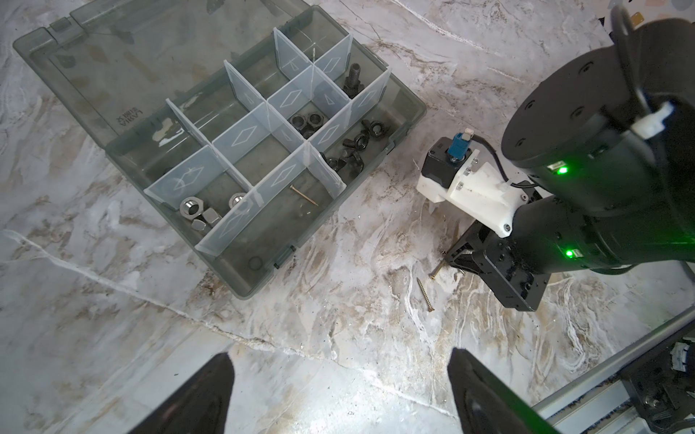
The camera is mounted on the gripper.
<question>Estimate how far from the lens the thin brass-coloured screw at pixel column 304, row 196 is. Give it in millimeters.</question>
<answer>Looks like 299 millimeters.</answer>
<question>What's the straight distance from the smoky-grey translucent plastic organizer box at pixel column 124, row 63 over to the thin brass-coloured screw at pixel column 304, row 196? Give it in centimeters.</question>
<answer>Somewhere around 28.1 centimeters.</answer>
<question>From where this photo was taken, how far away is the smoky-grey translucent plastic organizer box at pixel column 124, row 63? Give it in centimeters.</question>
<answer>I'd say 30.9 centimeters.</answer>
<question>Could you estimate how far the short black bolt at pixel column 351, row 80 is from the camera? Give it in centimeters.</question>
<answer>The depth is 32.9 centimeters.</answer>
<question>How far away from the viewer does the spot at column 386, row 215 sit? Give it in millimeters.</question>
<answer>Around 314 millimeters.</answer>
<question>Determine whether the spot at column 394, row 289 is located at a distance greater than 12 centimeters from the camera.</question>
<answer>yes</answer>
